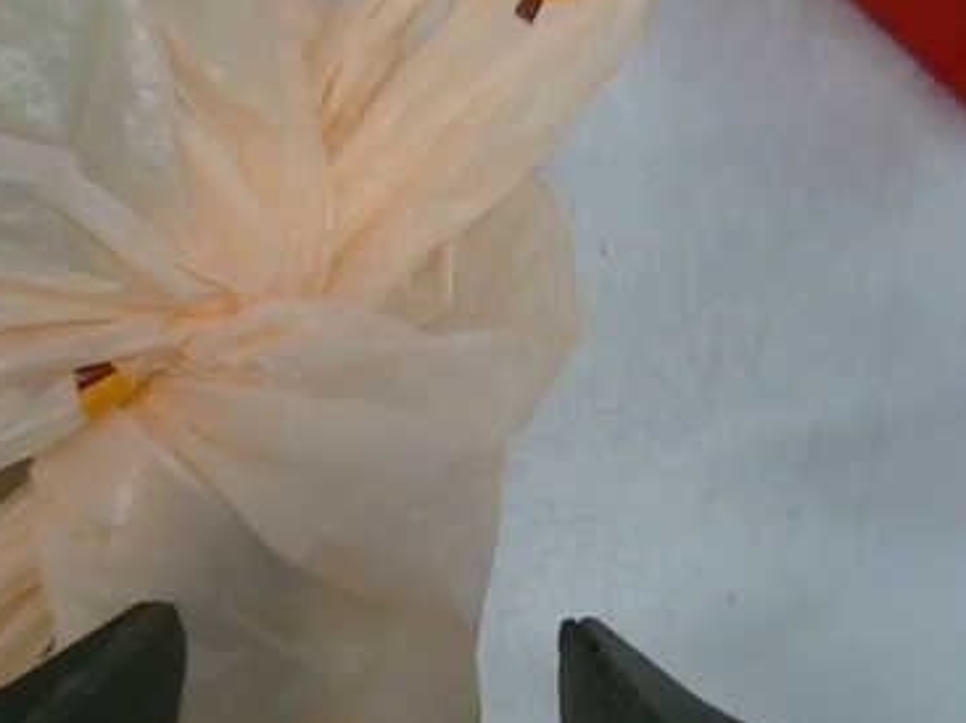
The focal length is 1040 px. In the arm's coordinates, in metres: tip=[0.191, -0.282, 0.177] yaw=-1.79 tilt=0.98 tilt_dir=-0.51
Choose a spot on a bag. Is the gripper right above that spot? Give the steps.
Bag: at (46, 267)
Where the gripper would land: (317, 624)
Gap right in the image ~ -0.044 m
Gap up in the image ~ 0.054 m
Image right, in the arm's axes = (cos(yaw), sin(yaw)) = (cos(-1.79), sin(-1.79)) = (-0.217, -0.976)
Image up, in the arm's axes = (-sin(yaw), cos(yaw)) = (0.976, -0.217)
Move = gap right * image right + gap up * image up = -0.044 * (-0.217, -0.976) + 0.054 * (0.976, -0.217) = (0.062, 0.031) m
Target = tip + move = (0.191, -0.282) + (0.062, 0.031) = (0.253, -0.251) m
Distance to move = sqrt(0.062**2 + 0.031**2) = 0.069 m
Lined up (within 0.02 m)? 0.069 >= 0.02, so no
